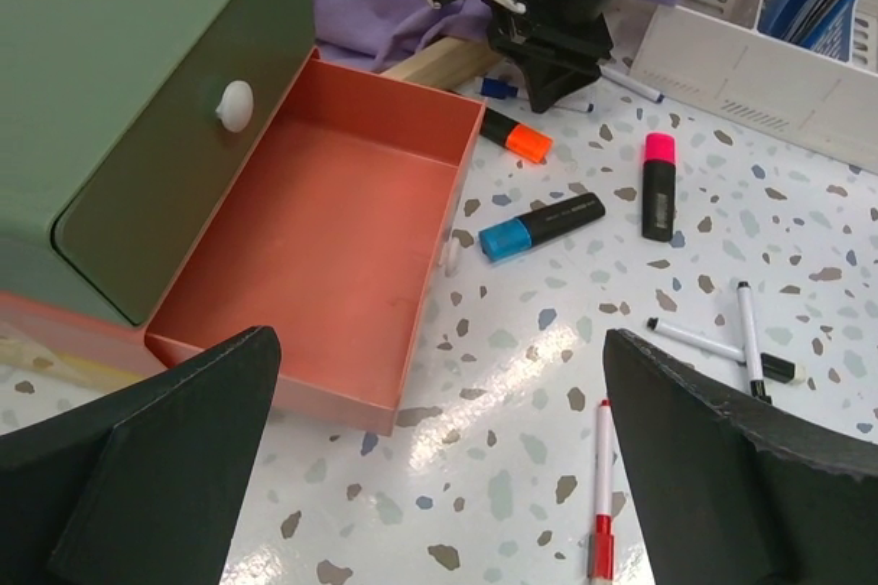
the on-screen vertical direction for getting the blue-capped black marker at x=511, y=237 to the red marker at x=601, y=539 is down
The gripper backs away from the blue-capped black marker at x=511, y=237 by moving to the left.
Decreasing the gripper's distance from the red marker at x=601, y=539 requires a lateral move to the right.
